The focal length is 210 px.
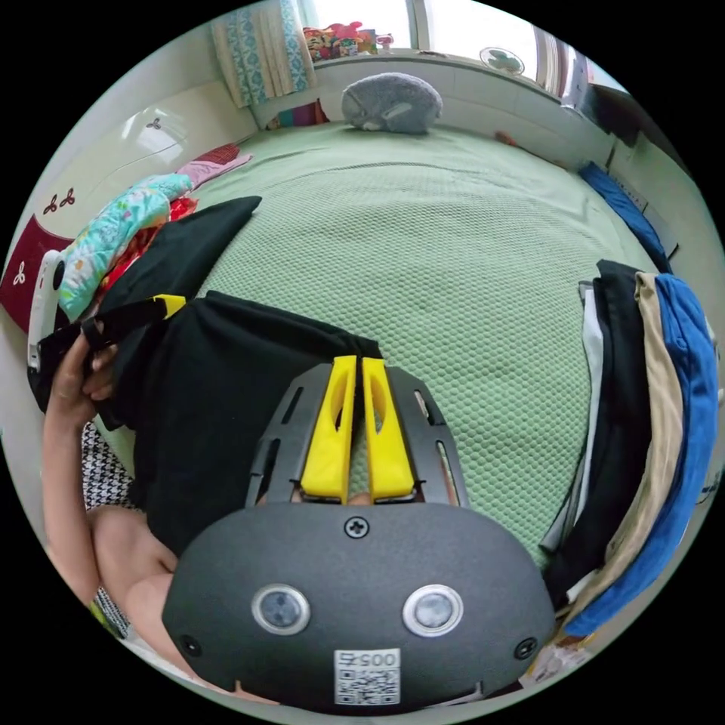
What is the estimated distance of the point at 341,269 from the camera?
0.781 ft

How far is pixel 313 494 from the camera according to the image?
0.195 feet

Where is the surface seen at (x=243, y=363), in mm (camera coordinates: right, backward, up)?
(-125, -195, 4)

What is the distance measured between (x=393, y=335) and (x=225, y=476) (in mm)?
217

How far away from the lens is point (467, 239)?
0.793 ft

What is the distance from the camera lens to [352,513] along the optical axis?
48 millimetres

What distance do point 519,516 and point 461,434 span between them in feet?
0.330

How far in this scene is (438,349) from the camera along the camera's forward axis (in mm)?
194

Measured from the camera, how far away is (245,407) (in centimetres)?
18.3

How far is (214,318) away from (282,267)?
10.8 centimetres

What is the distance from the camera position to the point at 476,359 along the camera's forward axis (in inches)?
7.28

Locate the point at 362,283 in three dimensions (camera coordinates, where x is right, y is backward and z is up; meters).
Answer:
(-0.003, -0.228, 0.095)

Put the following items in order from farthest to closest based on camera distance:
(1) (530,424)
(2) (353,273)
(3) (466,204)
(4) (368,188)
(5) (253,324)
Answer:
(4) (368,188) → (3) (466,204) → (2) (353,273) → (5) (253,324) → (1) (530,424)

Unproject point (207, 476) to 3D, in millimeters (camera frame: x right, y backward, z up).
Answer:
(-159, -160, -109)

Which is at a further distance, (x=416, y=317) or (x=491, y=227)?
(x=491, y=227)

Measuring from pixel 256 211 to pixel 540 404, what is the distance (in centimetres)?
52.5

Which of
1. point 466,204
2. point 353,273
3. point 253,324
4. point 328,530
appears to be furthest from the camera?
point 466,204

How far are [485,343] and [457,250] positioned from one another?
0.136 m

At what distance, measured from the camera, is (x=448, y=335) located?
19.7 centimetres

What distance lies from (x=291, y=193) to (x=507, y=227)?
1.313 ft

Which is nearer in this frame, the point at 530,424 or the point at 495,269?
the point at 530,424

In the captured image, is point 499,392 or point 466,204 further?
point 466,204

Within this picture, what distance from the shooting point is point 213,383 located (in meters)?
0.190
